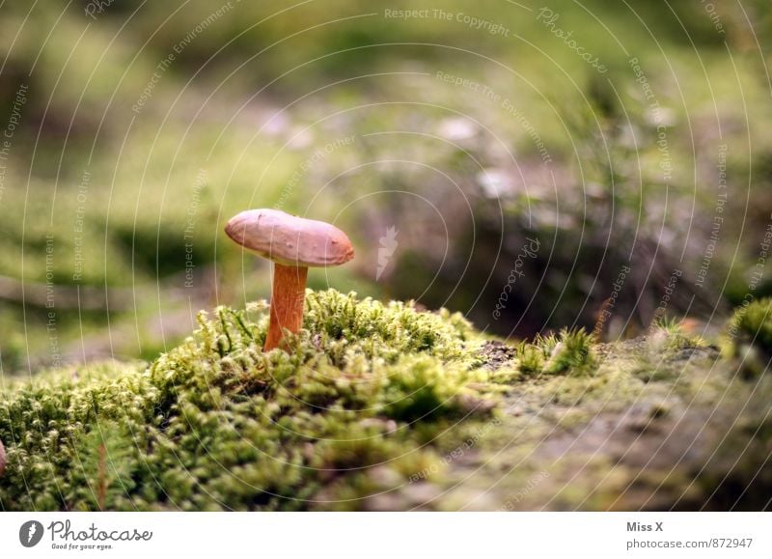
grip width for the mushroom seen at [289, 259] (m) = 0.055
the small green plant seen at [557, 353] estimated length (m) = 0.038
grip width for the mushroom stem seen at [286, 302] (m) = 0.016
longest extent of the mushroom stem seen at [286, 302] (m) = 0.039
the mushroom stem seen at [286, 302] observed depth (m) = 0.442
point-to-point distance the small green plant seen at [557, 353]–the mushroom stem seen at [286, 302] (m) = 0.134
